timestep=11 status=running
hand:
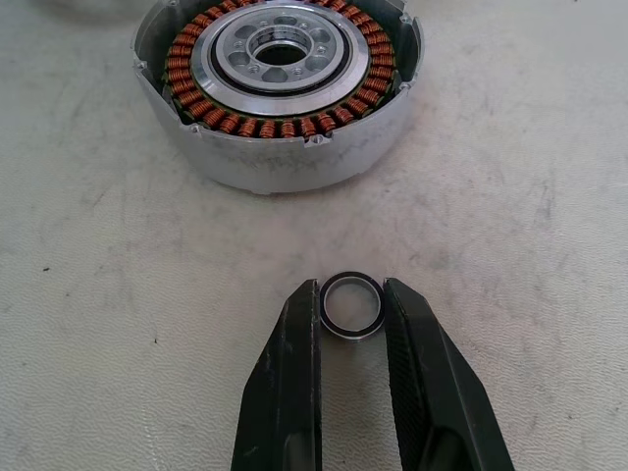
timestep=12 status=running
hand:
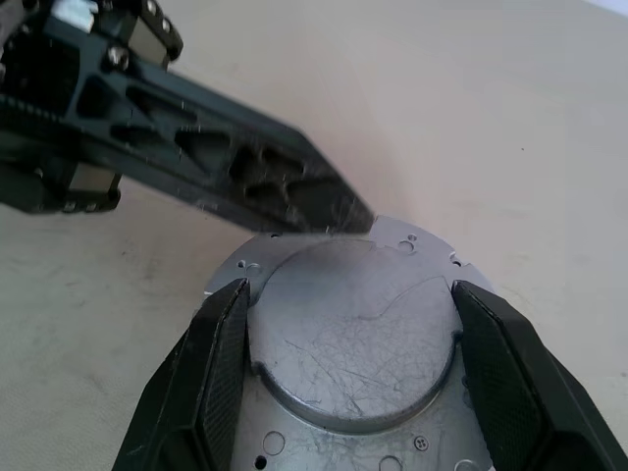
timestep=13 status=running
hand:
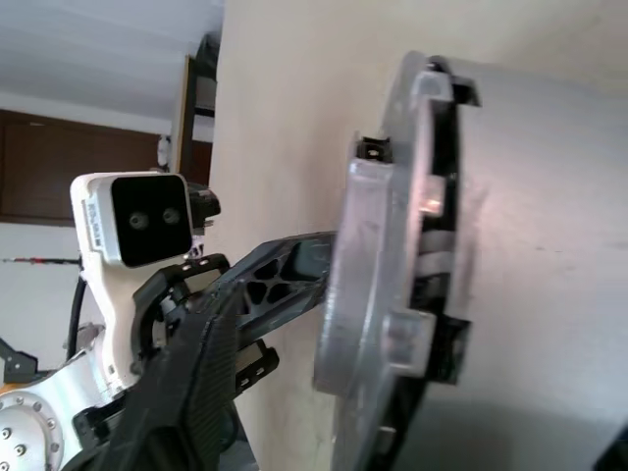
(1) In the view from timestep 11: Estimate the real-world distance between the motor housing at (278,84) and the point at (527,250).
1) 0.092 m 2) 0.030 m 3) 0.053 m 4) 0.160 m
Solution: 1
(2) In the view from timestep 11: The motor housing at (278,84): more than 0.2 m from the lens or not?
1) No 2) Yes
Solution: 1
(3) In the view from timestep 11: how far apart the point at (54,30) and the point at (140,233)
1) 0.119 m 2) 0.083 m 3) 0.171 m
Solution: 1
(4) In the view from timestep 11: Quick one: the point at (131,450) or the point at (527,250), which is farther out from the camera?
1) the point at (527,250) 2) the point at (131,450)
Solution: 1
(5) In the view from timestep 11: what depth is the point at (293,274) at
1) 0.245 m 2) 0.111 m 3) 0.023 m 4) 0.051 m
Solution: 2
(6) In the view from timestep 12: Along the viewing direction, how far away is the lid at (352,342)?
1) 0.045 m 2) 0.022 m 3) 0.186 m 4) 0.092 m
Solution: 4
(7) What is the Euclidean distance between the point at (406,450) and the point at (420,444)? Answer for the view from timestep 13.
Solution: 0.003 m
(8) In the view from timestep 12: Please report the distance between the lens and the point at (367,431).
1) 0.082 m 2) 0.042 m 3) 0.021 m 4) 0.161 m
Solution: 1
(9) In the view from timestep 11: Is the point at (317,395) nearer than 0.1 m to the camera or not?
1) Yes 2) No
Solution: 1
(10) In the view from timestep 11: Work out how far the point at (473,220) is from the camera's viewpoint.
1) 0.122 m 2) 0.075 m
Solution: 1
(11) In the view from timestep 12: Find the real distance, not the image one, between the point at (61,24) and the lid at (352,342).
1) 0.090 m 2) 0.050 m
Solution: 1
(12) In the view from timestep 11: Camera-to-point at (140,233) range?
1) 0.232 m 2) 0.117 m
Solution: 2
